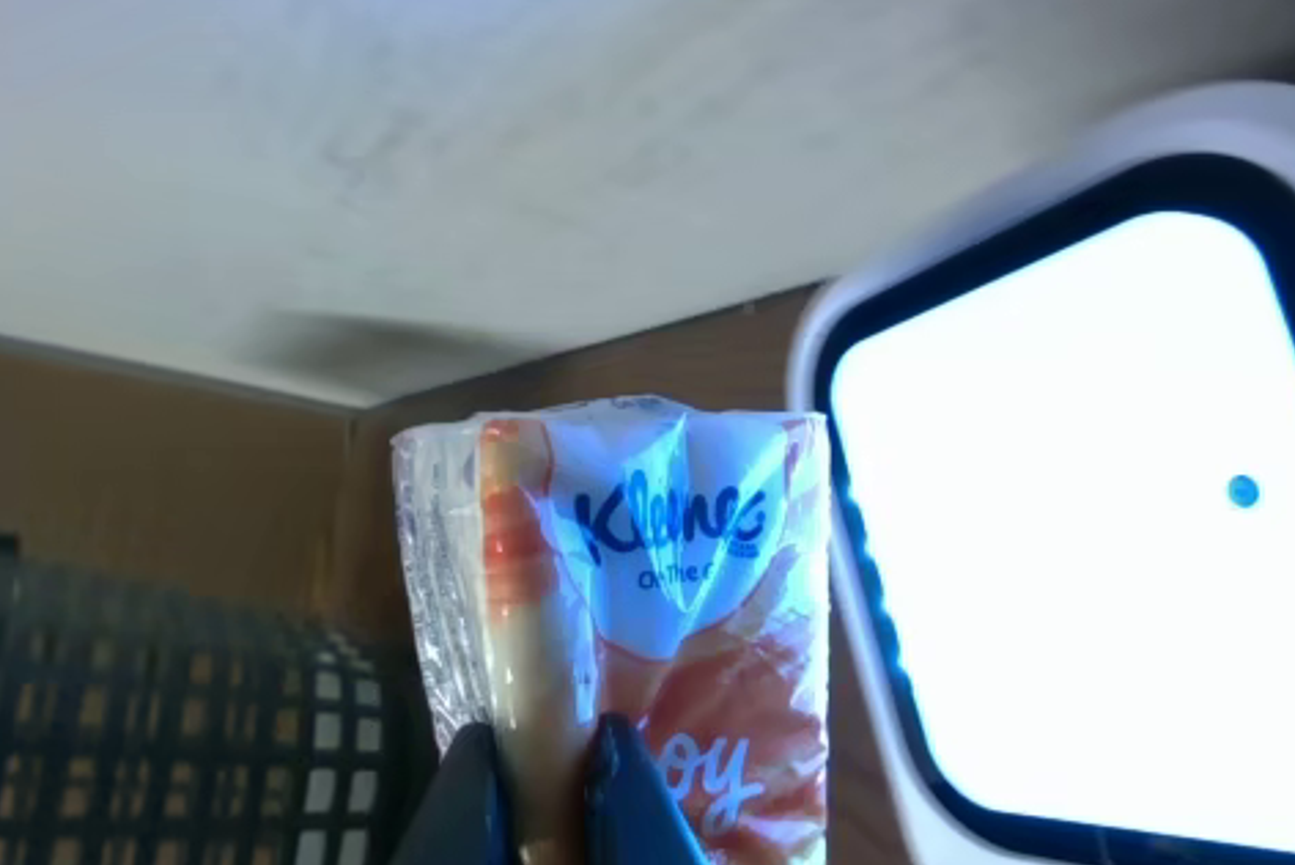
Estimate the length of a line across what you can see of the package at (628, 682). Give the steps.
Real span ≈ 4.3 cm
Endpoints: (427, 681), (828, 684)
Span in the image = √((828 − 427)² + (684 − 681)²) = 401 px
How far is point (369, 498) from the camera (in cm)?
78.8
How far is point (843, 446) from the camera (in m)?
0.14
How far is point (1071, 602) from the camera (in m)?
0.11
